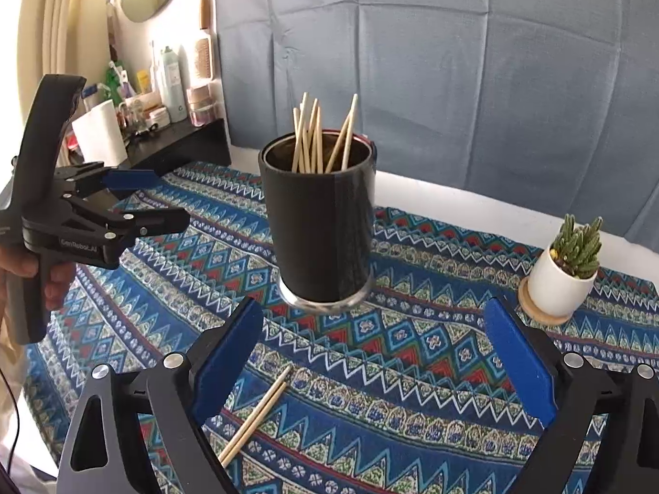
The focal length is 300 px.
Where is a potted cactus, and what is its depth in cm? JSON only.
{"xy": [560, 281], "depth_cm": 26.2}
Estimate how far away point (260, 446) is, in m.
0.181
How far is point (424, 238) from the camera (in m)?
0.413
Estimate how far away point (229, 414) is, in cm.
19.9
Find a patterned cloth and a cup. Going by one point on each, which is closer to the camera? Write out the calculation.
Patterned cloth: pixel (400, 417), depth ≈ 21.4 cm
Cup: pixel (321, 217), depth ≈ 24.0 cm
Depths: 21.4 < 24.0
Closer to the camera: patterned cloth
